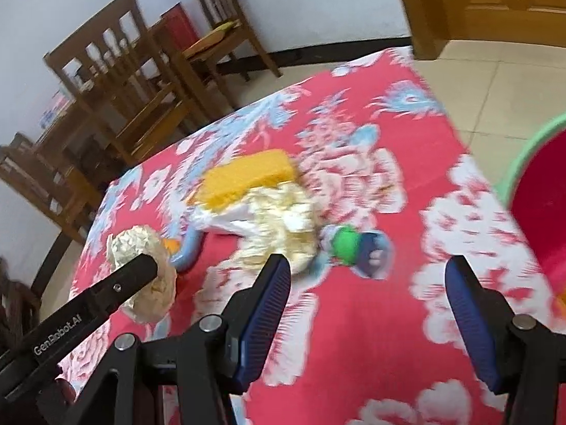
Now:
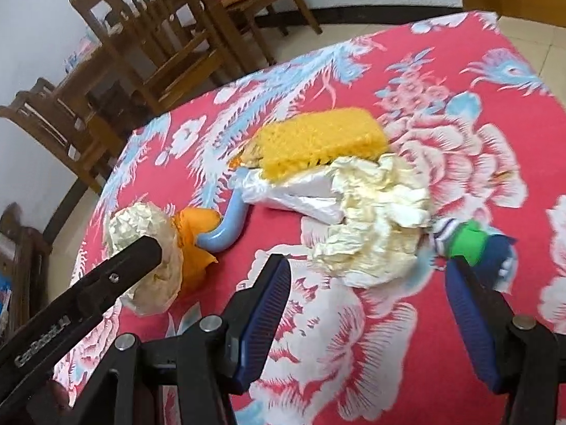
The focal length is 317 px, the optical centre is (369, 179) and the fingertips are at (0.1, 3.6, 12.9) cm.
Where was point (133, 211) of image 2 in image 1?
[132, 232]
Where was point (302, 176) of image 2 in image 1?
[234, 205]
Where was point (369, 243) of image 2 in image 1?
[273, 246]
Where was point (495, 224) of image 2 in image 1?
[378, 227]
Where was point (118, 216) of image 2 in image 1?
[119, 237]
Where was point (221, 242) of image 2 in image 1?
[181, 264]
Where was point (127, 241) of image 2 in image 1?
[127, 258]
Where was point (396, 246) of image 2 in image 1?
[295, 248]
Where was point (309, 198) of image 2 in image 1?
[241, 222]
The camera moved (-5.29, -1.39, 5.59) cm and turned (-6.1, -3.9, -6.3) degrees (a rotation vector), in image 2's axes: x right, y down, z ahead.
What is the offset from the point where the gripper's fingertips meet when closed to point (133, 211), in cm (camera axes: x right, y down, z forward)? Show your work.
Match in image 1: (132, 232)
Lens distortion: too large to triangulate
Estimated depth ≈ 15.1 cm
Right of the camera ≈ -14.2 cm
Down from the camera ≈ 1.9 cm
From the fingertips = (right, down, depth) - fingertips = (-14.2, 1.9, 15.1) - (0.1, 3.6, 12.9) = (-14.3, -1.7, 2.2) cm
Between the fingers? no
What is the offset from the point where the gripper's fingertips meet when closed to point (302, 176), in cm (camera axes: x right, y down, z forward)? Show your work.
Match in image 1: (234, 205)
Lens distortion: too large to triangulate
Estimated depth ≈ 19.2 cm
Right of the camera = (x - centre x) × depth / focal length = (302 - 369) × 19.2 / 317 = -4.1 cm
Down from the camera = (y - centre y) × depth / focal length = (176 - 179) × 19.2 / 317 = -0.2 cm
From the fingertips = (right, down, depth) - fingertips = (-4.1, -0.2, 19.2) - (0.1, 3.6, 12.9) = (-4.2, -3.8, 6.3) cm
Between the fingers? no
